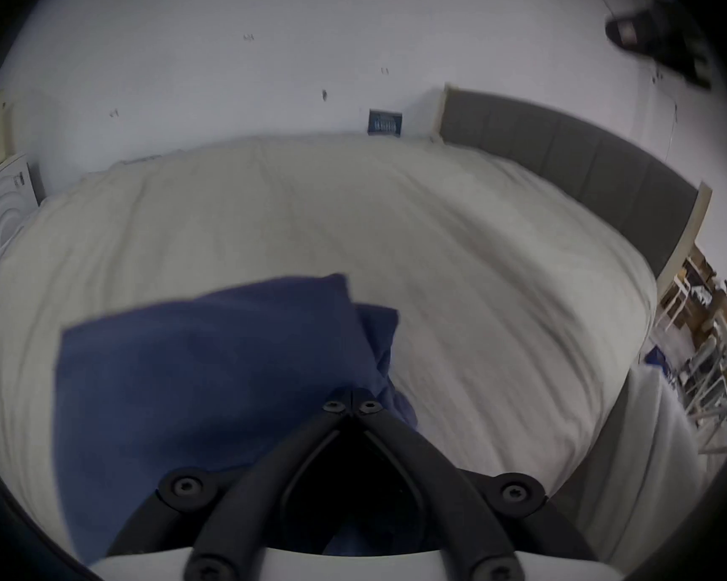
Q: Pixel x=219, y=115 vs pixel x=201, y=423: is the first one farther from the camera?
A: yes
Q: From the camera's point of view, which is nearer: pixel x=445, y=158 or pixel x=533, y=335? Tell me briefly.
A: Looks like pixel x=533, y=335.
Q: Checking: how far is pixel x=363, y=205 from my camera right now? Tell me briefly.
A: 30.5 cm or so.
